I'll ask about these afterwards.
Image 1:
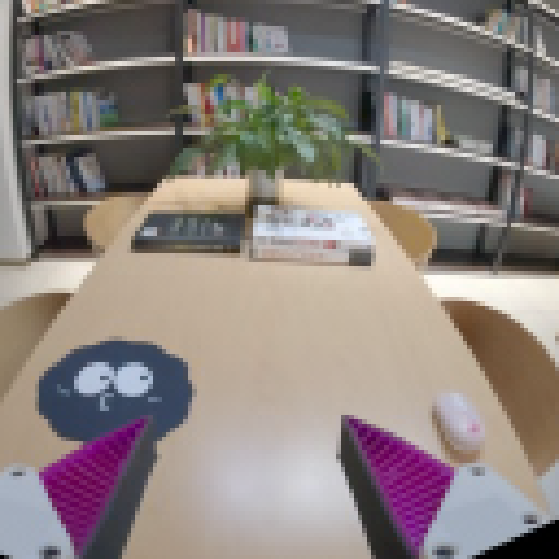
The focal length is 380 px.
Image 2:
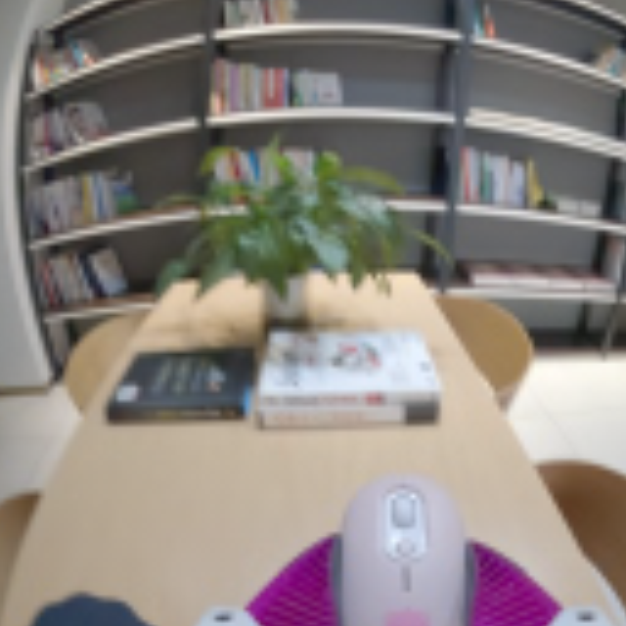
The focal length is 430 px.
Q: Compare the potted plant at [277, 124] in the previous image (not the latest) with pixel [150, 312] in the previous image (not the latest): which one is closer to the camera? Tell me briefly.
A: Should be pixel [150, 312] in the previous image (not the latest).
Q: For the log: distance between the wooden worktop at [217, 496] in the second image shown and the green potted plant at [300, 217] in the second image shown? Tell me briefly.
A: About 0.4 m.
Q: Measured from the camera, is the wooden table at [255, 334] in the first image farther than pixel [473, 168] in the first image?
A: no
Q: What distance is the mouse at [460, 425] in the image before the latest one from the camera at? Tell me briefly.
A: 0.4 m.
